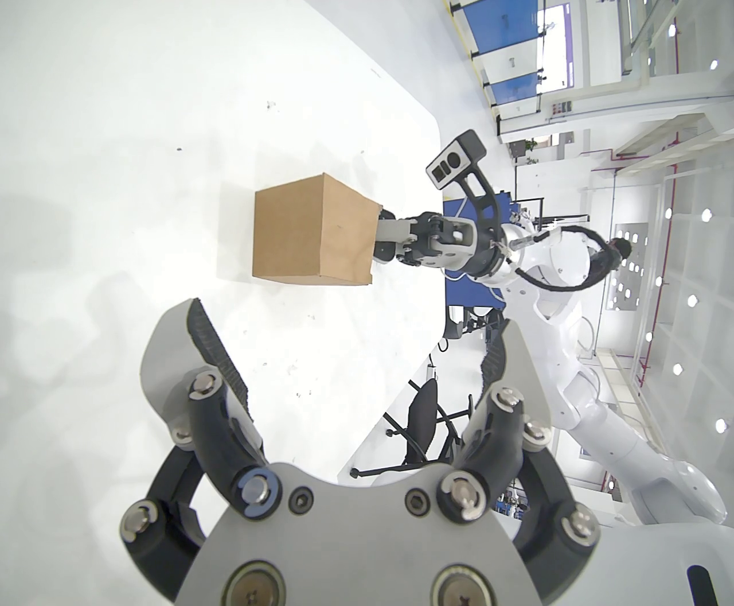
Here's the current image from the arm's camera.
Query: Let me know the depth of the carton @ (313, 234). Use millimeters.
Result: 217 millimeters from the camera.
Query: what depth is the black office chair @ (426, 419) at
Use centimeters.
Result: Approximately 161.5 centimeters.
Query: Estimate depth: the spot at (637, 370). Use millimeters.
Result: It's 5589 millimeters away.
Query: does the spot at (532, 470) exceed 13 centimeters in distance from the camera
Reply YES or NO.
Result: NO
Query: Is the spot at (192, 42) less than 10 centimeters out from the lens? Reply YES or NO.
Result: NO
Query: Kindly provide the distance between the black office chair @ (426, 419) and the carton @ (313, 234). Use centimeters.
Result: That's roughly 162.7 centimeters.
